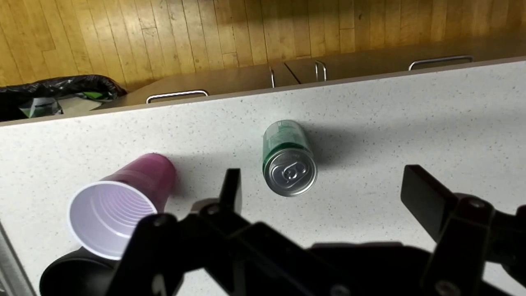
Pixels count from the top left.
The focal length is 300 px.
In this image, is the can narrower than 22 mm?
no
Checking: how far is the can from my camera right now? Report lengths in millimetres.
~295 mm
